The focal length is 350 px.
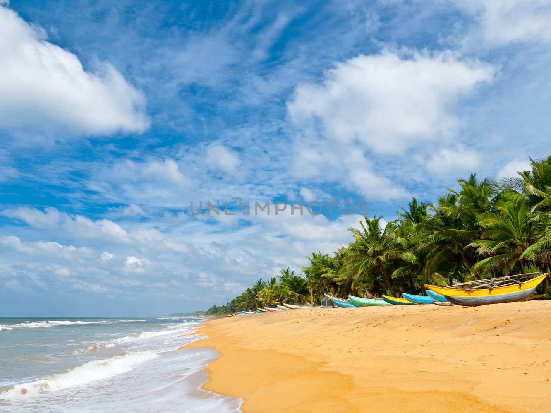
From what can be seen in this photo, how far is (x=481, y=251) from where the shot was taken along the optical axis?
18.3 m

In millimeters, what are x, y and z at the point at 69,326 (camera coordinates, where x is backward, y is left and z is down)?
(-58060, 34454, 20076)

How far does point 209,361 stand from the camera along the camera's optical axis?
37.8 ft

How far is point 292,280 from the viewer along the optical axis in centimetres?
5713

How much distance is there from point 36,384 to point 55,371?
10.6 feet

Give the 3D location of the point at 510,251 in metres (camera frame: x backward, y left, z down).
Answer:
(-18.34, -12.52, 2.38)

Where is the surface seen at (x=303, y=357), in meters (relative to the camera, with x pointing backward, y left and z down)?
(-9.27, -0.75, 4.04)

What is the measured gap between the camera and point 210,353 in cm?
1405

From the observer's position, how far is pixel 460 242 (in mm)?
21959

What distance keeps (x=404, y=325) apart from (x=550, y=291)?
65.6 ft

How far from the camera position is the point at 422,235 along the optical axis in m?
23.6

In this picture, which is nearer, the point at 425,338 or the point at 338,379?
the point at 338,379

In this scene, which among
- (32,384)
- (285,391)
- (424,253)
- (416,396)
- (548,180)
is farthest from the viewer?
(424,253)

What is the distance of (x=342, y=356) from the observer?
8.29m

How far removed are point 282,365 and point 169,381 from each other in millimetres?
2822

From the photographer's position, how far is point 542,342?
6349 millimetres

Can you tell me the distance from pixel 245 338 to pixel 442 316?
1043 centimetres

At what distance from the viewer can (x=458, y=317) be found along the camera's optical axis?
34.2 feet

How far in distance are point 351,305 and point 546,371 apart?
24.3m

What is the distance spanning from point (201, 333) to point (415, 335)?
2342cm

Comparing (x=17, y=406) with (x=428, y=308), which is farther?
(x=428, y=308)

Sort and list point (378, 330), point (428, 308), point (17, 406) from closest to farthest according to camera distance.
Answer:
point (17, 406)
point (378, 330)
point (428, 308)

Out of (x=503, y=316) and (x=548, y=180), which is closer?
(x=503, y=316)
